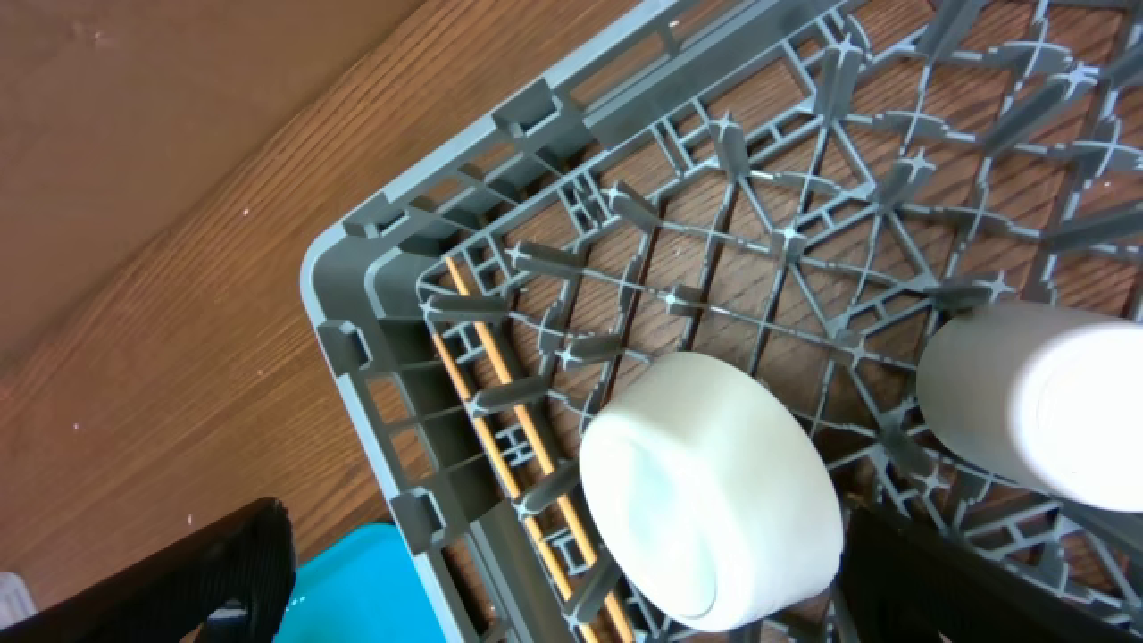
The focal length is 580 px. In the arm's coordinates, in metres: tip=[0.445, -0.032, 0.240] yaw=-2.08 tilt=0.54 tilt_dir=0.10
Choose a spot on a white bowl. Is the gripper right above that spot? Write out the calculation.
White bowl: at (708, 488)
Where the gripper would land: (680, 414)
Error right in the picture ~ 0.011 m
Error up in the picture ~ -0.024 m
Picture right, in the arm's axes = (cos(yaw), sin(yaw)) = (cos(-2.08), sin(-2.08)) = (-0.487, -0.873)
Picture up, in the arm's axes = (-sin(yaw), cos(yaw)) = (0.873, -0.487)
Move = error right * picture right + error up * picture up = 0.011 * (-0.487, -0.873) + (-0.024) * (0.873, -0.487) = (-0.026, 0.002) m
Target = tip + move = (0.445, -0.032) + (-0.026, 0.002) = (0.419, -0.030) m
Length of the move = sqrt((-0.026)**2 + 0.002**2) = 0.026 m
Lined up (within 0.02 m)? 0.026 >= 0.02, so no
